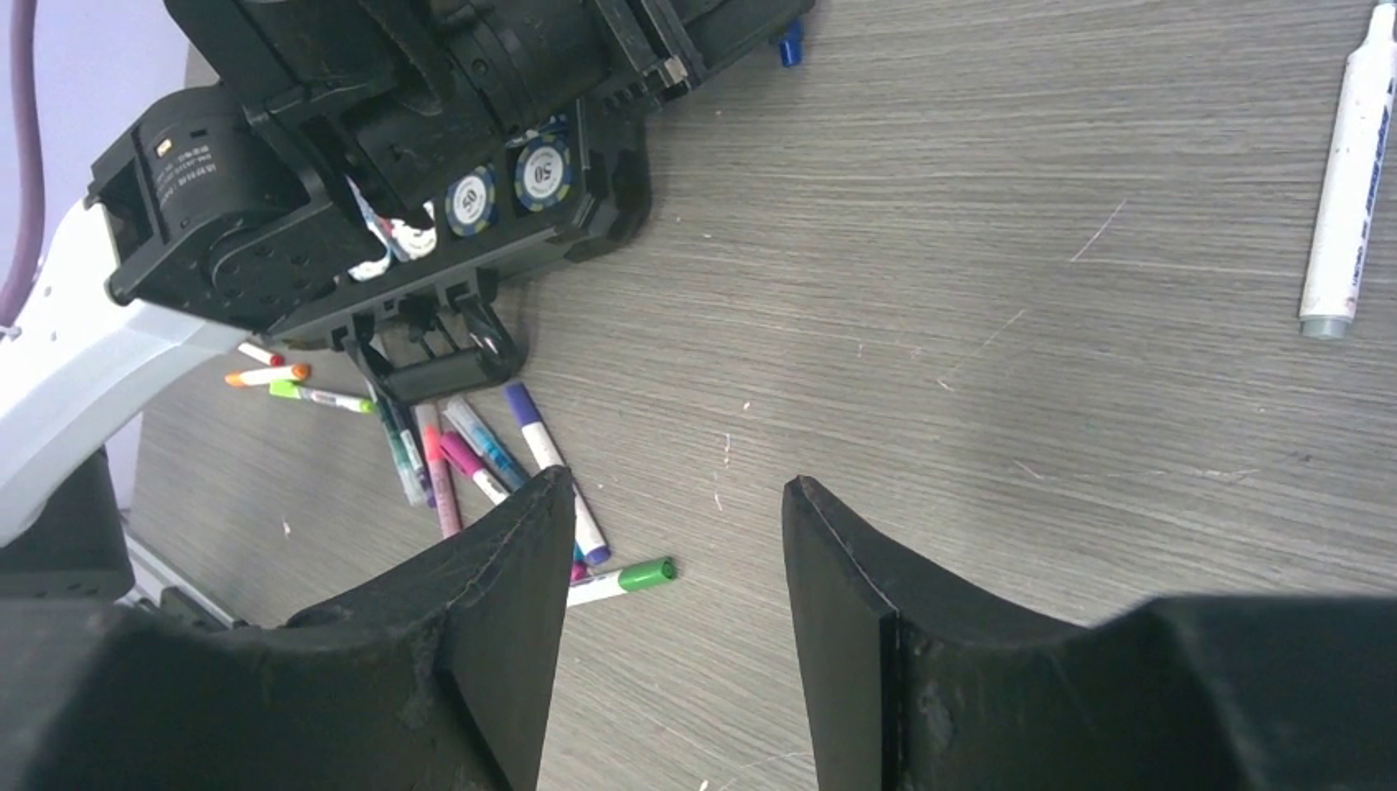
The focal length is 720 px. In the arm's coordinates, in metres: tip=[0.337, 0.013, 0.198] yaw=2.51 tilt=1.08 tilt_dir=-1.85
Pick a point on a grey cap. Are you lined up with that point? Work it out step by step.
Grey cap: pixel (1317, 328)
Going straight down, the gripper lands at: (914, 483)
Offset right in the picture ~ 0.136 m
Offset up in the picture ~ 0.051 m
Picture right, in the arm's axes = (cos(yaw), sin(yaw)) = (cos(2.51), sin(2.51)) = (-0.807, 0.590)
Picture up, in the arm's axes = (-sin(yaw), cos(yaw)) = (-0.590, -0.807)
Move = offset right * picture right + offset up * picture up = 0.136 * (-0.807, 0.590) + 0.051 * (-0.590, -0.807) = (-0.140, 0.039) m
Goal = tip + move = (0.337, 0.013) + (-0.140, 0.039) = (0.197, 0.052) m
Distance to move = sqrt((-0.140)**2 + 0.039**2) = 0.145 m
Lined up (within 0.02 m)? 0.145 >= 0.02, so no
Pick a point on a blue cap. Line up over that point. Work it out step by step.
Blue cap: pixel (516, 394)
Going straight down, the gripper lands at: (914, 483)
Offset right in the picture ~ -0.235 m
Offset up in the picture ~ 0.052 m
Picture right, in the arm's axes = (cos(yaw), sin(yaw)) = (cos(2.51), sin(2.51)) = (-0.807, 0.590)
Picture up, in the arm's axes = (-sin(yaw), cos(yaw)) = (-0.590, -0.807)
Move = offset right * picture right + offset up * picture up = -0.235 * (-0.807, 0.590) + 0.052 * (-0.590, -0.807) = (0.159, -0.181) m
Goal = tip + move = (0.337, 0.013) + (0.159, -0.181) = (0.496, -0.168) m
Distance to move = sqrt(0.159**2 + (-0.181)**2) = 0.241 m
Lined up to begin with (within 0.02 m)? 0.241 >= 0.02, so no
